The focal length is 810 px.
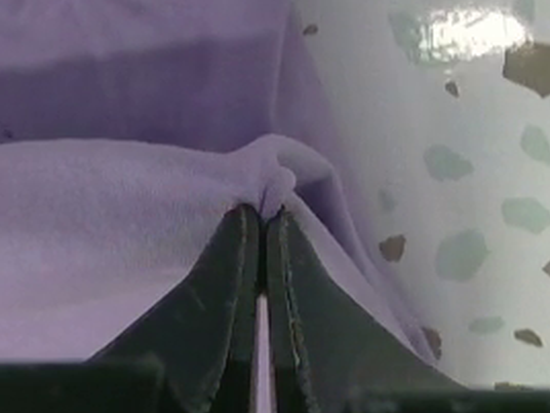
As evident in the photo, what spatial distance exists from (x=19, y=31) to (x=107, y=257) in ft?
0.393

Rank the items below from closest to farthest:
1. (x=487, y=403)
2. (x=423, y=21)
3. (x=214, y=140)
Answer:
(x=487, y=403)
(x=423, y=21)
(x=214, y=140)

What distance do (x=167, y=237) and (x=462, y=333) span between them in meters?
0.161

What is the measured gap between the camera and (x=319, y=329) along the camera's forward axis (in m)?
0.091

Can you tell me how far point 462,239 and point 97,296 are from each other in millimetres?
132

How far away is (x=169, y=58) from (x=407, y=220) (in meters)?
0.093

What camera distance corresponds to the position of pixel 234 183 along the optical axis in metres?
0.147

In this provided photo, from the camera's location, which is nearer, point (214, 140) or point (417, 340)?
point (214, 140)

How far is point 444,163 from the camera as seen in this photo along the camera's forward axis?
25.1 centimetres

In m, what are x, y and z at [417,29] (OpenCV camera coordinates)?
(0.041, -0.051, 0.230)

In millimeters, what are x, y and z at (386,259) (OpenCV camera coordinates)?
(38, 18, 276)

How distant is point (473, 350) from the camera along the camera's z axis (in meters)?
0.288

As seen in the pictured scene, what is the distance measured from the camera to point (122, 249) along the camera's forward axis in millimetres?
159

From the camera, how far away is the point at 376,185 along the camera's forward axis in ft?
0.857

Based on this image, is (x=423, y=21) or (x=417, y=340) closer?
(x=423, y=21)

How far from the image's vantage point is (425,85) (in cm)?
23.9

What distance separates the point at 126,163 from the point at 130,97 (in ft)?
0.329

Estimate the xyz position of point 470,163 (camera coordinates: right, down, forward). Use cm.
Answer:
(6.0, -1.4, 25.0)

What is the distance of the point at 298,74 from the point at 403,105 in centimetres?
3.3

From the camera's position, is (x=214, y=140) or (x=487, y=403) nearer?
(x=487, y=403)

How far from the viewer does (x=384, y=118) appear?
0.248 m

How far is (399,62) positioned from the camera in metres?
0.237

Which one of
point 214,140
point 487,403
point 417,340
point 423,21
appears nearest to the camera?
point 487,403
